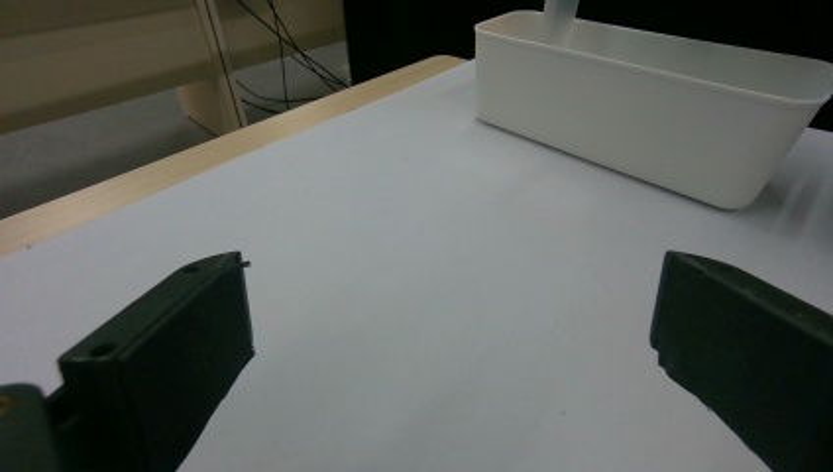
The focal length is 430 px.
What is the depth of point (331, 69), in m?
2.06
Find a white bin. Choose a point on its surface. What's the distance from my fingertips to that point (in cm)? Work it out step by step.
Where the fingertips would meet: at (452, 264), depth: about 11.4 cm
White bin: at (686, 113), depth: about 31.3 cm
Ahead = object depth - fingertip depth = 31.3 - 11.4 = 19.9 cm
Right of the fingertips: about 19.0 cm
Down from the fingertips: about -9.8 cm
Distance = sqrt(ahead^2 + right^2 + down^2) = sqrt(19.9^2 + 19.0^2 + (-9.8)^2) = 29.2 cm
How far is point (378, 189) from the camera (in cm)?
37.1
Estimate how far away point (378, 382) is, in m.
0.23
